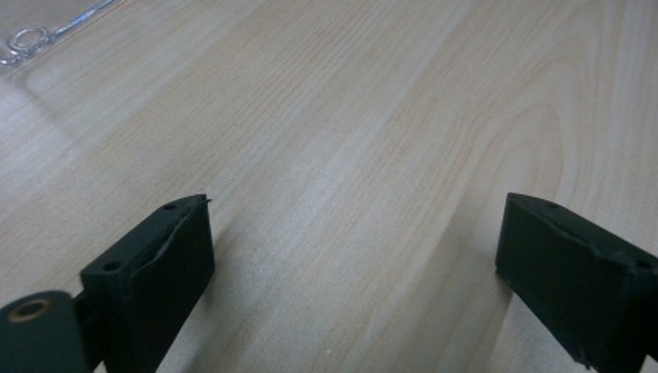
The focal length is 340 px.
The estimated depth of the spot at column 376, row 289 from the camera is 10 cm.
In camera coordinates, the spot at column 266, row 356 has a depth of 9 cm.
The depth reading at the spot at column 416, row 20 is 16 cm.
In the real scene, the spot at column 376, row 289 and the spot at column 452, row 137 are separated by 6 cm, point to point.
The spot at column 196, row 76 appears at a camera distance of 14 cm.
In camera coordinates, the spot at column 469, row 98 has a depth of 14 cm.
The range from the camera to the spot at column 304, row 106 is 13 cm.
